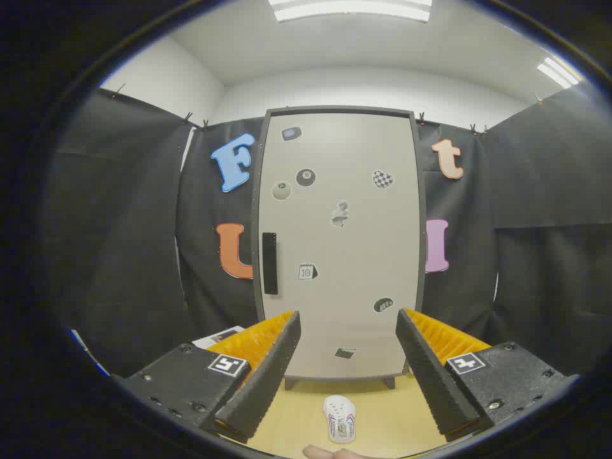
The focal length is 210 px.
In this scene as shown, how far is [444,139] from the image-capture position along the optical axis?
32.84 inches

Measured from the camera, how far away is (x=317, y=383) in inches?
19.88

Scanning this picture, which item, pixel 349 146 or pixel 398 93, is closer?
pixel 349 146

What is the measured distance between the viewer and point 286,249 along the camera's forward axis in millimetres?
439

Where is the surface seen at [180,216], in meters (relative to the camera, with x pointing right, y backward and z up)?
(-0.816, -1.167, 0.102)

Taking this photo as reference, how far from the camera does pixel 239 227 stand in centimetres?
111.8

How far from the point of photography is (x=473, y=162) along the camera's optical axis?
2.599 ft

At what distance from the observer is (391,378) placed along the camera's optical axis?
466 millimetres

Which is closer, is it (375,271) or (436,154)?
(375,271)

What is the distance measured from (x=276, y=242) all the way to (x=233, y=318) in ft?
3.147

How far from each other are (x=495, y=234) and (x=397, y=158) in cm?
89.5

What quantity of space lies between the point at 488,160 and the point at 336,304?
1.190 metres

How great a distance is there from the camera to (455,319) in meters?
0.801

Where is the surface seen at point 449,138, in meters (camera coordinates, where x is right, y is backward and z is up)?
(0.741, -0.827, 0.589)

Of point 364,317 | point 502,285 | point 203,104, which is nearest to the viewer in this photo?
point 364,317

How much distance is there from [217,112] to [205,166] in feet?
3.100

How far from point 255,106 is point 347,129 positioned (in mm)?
1525

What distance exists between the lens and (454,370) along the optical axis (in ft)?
0.161

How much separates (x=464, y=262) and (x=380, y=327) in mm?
749

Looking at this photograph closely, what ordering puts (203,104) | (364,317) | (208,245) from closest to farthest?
1. (364,317)
2. (208,245)
3. (203,104)

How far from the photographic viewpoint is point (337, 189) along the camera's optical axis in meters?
0.428

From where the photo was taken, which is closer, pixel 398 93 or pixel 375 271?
pixel 375 271

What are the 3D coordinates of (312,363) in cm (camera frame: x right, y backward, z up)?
(-0.2, -42.4, -38.4)
